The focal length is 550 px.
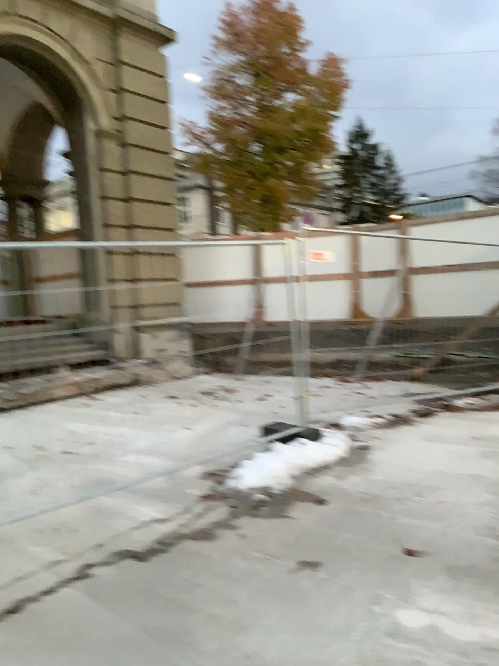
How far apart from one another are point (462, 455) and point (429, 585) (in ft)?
6.69

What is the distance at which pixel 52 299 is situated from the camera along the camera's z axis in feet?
12.6

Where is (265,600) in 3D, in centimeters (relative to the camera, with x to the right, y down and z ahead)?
(8, 134, 269)

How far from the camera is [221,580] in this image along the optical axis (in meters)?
2.92

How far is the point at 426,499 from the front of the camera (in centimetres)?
373

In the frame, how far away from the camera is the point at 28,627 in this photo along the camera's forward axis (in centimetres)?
264

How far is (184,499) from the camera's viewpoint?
4.09 m

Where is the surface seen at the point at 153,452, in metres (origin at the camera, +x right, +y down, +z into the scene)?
(-0.81, 1.08, 4.71)

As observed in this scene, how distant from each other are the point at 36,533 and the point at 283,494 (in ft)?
5.63

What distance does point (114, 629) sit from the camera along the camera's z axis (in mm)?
2570

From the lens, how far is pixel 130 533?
355cm

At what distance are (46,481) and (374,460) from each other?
2.70m

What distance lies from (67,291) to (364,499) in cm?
253

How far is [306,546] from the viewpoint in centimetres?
322

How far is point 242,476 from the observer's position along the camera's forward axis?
14.2 feet

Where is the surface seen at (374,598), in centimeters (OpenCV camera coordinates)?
(60, 130, 263)
